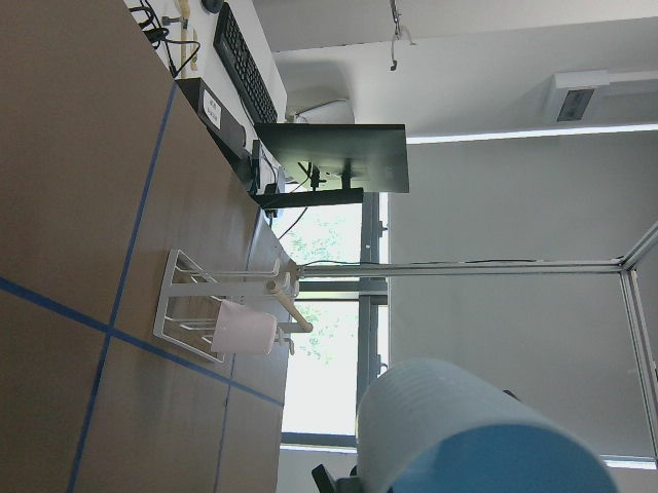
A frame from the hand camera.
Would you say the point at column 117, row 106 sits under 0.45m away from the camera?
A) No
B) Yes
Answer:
A
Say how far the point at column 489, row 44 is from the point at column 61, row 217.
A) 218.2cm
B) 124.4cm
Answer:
A
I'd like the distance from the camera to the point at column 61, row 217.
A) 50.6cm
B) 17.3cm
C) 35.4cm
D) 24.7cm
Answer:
A
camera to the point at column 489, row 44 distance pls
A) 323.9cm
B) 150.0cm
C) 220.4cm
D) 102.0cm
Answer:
C
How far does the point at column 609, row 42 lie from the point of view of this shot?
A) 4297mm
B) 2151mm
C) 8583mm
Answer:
B
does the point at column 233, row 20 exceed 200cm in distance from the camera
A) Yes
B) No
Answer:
B
